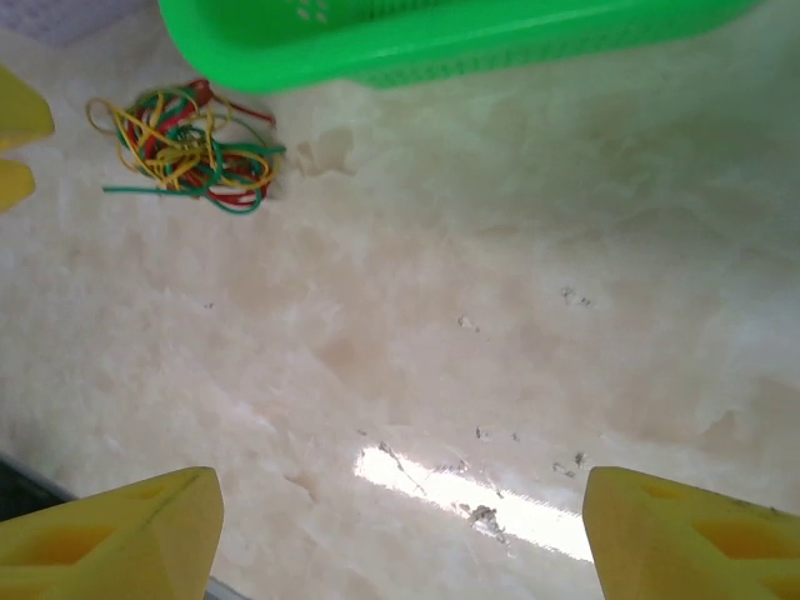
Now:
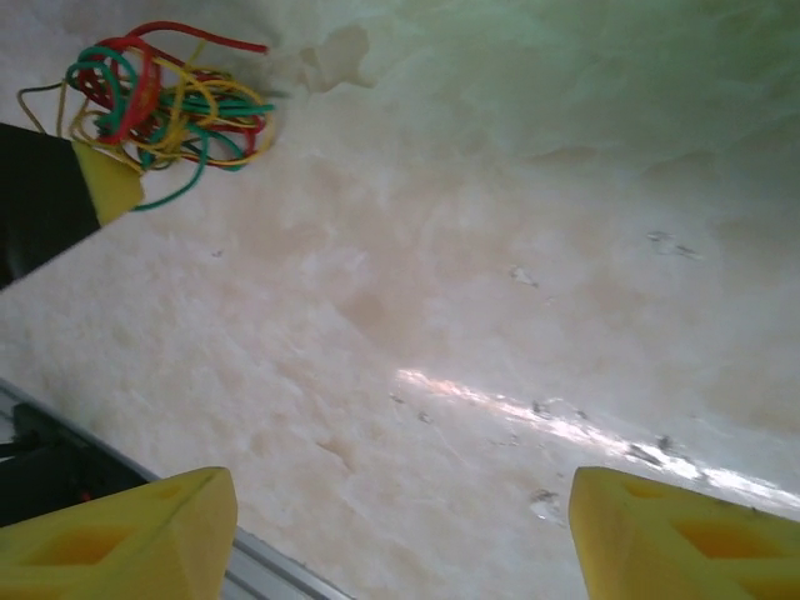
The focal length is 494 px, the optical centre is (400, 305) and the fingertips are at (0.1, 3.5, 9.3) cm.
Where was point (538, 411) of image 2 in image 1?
[479, 437]
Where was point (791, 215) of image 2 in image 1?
[657, 277]
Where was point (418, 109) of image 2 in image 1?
[389, 192]
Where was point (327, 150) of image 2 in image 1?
[314, 221]
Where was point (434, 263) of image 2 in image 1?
[397, 313]
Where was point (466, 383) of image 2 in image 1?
[421, 414]
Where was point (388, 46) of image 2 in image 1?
[368, 145]
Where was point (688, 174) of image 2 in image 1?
[586, 246]
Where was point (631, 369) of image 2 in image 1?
[551, 397]
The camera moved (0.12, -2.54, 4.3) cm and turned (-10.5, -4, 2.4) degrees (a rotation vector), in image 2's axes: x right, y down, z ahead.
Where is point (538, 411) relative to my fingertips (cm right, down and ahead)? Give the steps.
Match in image 1: (479, 437)
Lens distortion: small
Without the rotation = (479, 437) rotated by (10.5, 4, -2.4) degrees = (515, 341)
Parallax in y = 341 − 411 = -70 px
Pixels from centre = 341 − 305 = 36 px
Depth = (focal length × move down − pixels from centre × move ahead) / parallax = (494 × (-2.54) − 36 × 4.3) / (-70) = (-1254.76 − 154.8) / (-70) = -1409.56 / (-70) = 20.1 cm
Right of the camera = (x − centre x) × depth / focal length = (538 − 400) × 20.1 / 494 = 5.6 cm
Down from the camera = (y − centre y) × depth / focal length = (411 − 305) × 20.1 / 494 = 4.3 cm
From the fingertips = (right, down, depth) − fingertips = (5.6, 4.3, 20.1) − (0.1, 3.5, 9.3) = (5.5, 0.8, 10.8) cm
Between the fingers? no
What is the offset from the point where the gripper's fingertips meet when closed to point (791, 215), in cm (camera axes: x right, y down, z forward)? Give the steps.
Match in image 1: (657, 277)
Lens distortion: small
Without the rotation = (657, 277) rotated by (10.5, 4, -2.4) degrees = (708, 169)
Parallax in x = 708 − 791 = -83 px
Pixels from centre = 708 − 400 = 308 px
Depth = (focal length × move right − pixels from centre × move ahead) / parallax = (494 × 0.12 − 308 × 4.3) / (-83) = (59.28 − 1324.4) / (-83) = -1265.12 / (-83) = 15.2 cm
Right of the camera ≈ 12.2 cm
Down from the camera ≈ -2.8 cm
From the fingertips = (right, down, depth) − fingertips = (12.2, -2.8, 15.2) − (0.1, 3.5, 9.3) = (12.1, -6.3, 5.9) cm
Between the fingers? no
